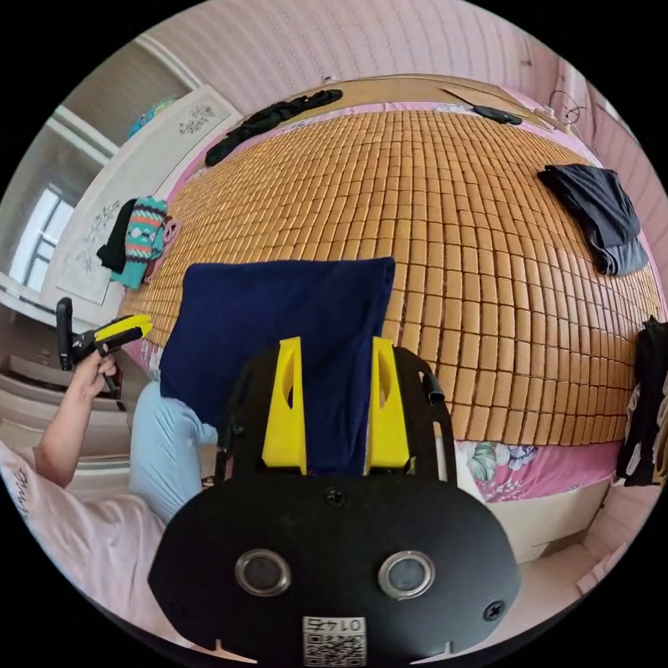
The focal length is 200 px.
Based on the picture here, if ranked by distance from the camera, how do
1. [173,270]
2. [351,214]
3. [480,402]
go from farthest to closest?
[173,270], [351,214], [480,402]

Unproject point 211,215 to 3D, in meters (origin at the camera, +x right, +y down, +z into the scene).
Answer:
(-0.357, -0.344, 0.464)

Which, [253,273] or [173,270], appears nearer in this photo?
[253,273]

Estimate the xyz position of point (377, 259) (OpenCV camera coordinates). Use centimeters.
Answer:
(5.6, -9.7, 24.8)

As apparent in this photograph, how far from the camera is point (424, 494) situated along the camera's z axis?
41 mm

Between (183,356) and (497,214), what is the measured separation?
2.037ft

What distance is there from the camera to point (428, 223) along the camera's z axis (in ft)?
0.80

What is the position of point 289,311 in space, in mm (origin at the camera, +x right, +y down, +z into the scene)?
(-65, -32, 286)

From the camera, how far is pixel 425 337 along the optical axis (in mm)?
212

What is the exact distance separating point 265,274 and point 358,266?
160mm

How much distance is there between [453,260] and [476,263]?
3.1cm

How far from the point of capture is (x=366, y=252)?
0.26 meters

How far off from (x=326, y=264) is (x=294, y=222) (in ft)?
0.43

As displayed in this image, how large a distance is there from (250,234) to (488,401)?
0.49 metres

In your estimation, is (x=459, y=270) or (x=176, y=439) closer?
(x=459, y=270)

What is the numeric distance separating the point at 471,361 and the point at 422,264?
13.1cm

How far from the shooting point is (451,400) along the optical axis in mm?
186

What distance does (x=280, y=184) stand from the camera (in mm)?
394

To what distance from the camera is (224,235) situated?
0.41 meters

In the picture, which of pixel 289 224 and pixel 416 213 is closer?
pixel 416 213

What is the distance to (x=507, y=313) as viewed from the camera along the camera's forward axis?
182mm

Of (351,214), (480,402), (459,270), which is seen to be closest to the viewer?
(480,402)

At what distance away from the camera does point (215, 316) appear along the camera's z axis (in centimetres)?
33.8
